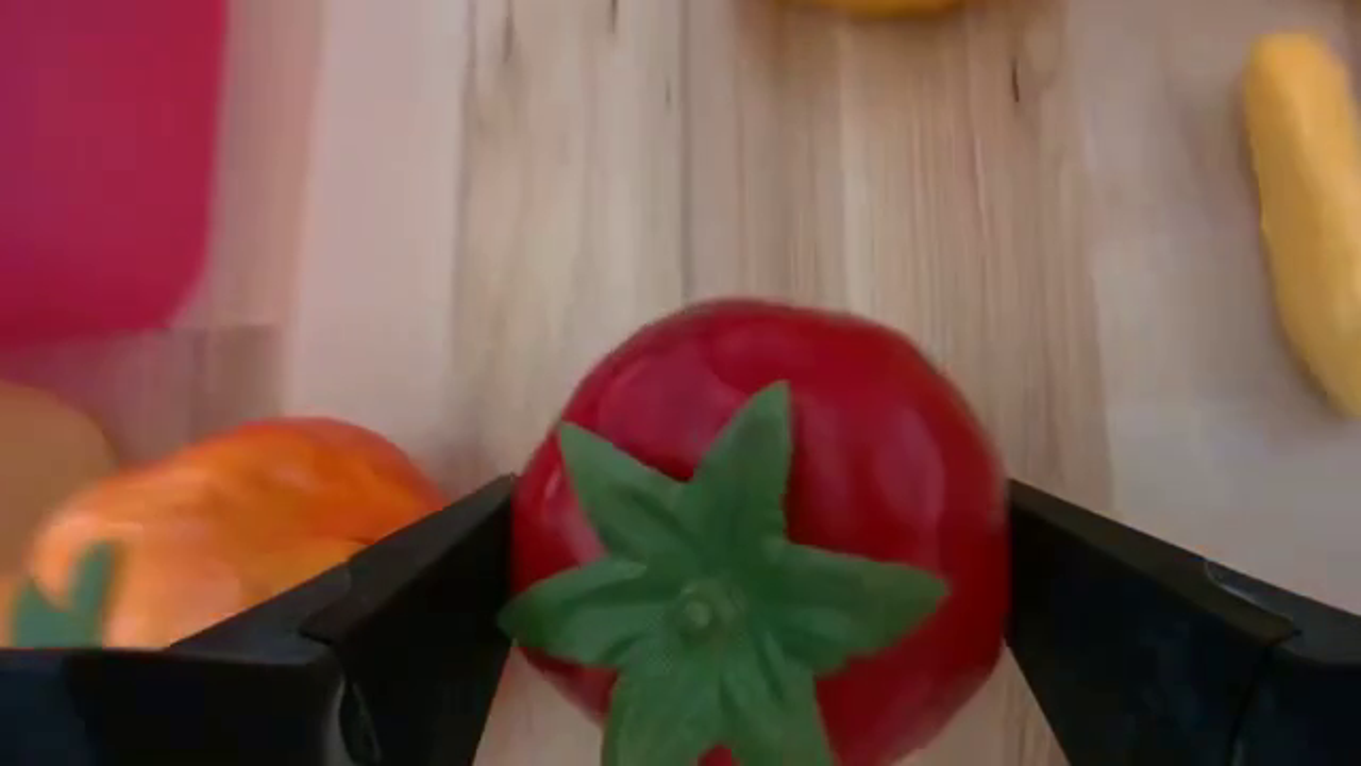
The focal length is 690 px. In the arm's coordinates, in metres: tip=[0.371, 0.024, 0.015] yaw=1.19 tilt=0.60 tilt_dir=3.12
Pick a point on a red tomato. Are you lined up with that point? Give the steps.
Red tomato: at (809, 450)
Where the gripper would land, going straight down: (751, 510)
Gap right in the image ≈ 0.012 m
Gap up in the image ≈ 0.005 m
Image right, in the arm's axes = (cos(yaw), sin(yaw)) = (cos(1.19), sin(1.19)) = (0.372, 0.928)
Image up, in the arm's axes = (-sin(yaw), cos(yaw)) = (-0.928, 0.372)
Move = gap right * image right + gap up * image up = 0.012 * (0.372, 0.928) + 0.005 * (-0.928, 0.372) = (0.000, 0.013) m
Goal = tip + move = (0.371, 0.024) + (0.000, 0.013) = (0.371, 0.037) m
Length of the move = sqrt(0.000^2 + 0.013^2) = 0.013 m
Lined up (within 0.02 m)? 0.013 < 0.02, so yes
